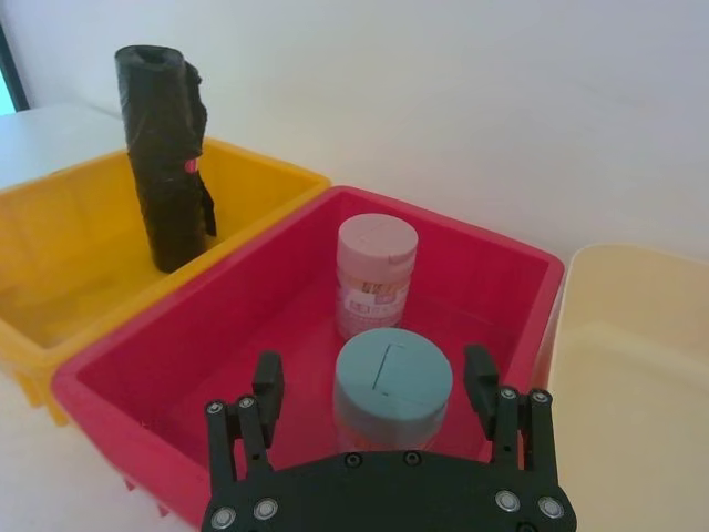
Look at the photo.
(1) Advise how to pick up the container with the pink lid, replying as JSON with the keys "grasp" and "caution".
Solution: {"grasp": "close the fingers gently around its sides", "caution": "avoid knocking the other container in front of it"}
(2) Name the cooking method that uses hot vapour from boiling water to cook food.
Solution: Steaming
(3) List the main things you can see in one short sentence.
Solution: There are yellow, red and cream bins, a black plastic roll, a pink-lidded container, a blue-lidded container and a black gripper.
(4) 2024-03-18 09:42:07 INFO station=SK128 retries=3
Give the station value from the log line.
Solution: SK128
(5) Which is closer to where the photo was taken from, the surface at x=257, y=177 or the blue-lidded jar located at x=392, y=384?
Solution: The blue-lidded jar located at x=392, y=384 is nearer.
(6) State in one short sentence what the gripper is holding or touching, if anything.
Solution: The gripper's fingers are open and it doesn't appear to be holding anything.
